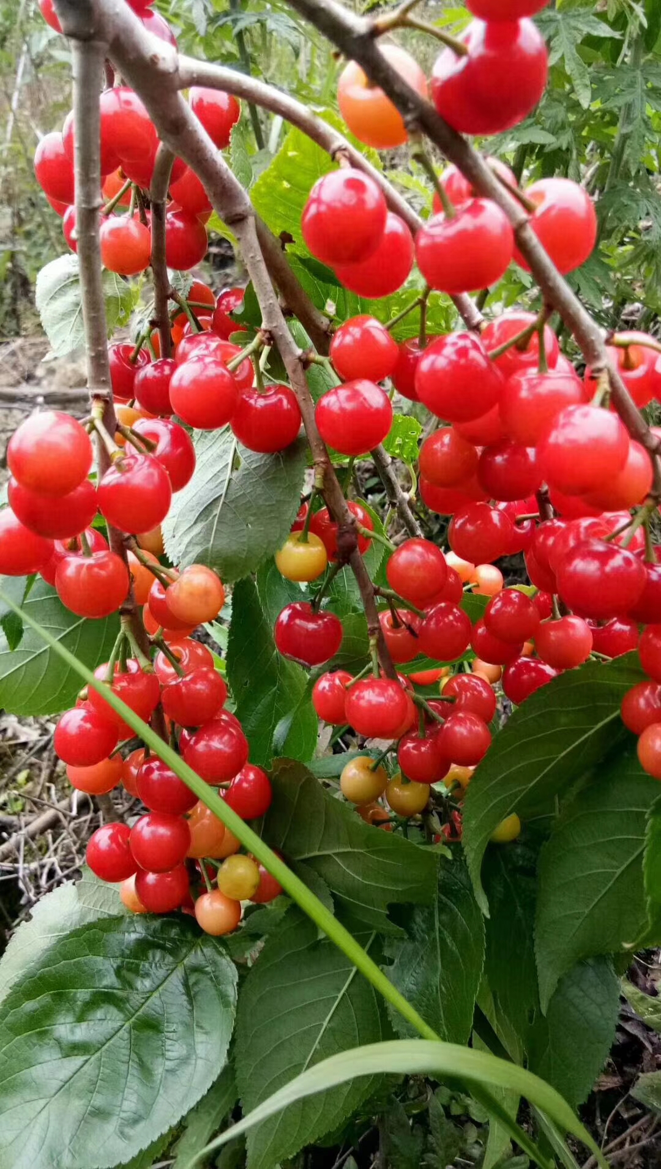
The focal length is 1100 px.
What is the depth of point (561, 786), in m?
0.246
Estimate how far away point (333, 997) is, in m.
0.273
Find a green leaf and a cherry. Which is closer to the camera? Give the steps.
Green leaf: at (595, 871), depth ≈ 24.1 cm
Cherry: at (490, 78), depth ≈ 15.3 cm
Compare the depths: 15.3 < 24.1
Answer: cherry
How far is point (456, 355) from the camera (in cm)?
17.4
